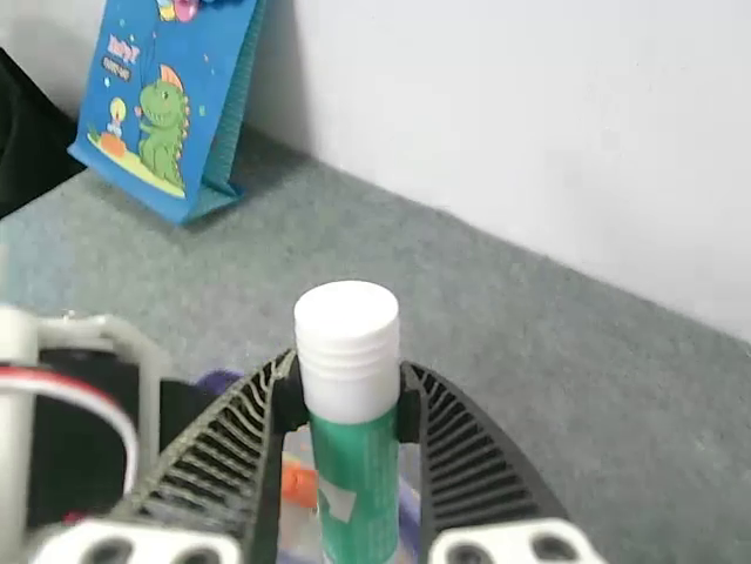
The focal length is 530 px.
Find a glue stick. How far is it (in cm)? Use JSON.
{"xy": [345, 320], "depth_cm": 11.2}
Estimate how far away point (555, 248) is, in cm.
49.2
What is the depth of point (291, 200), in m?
0.604
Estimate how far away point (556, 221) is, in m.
0.477
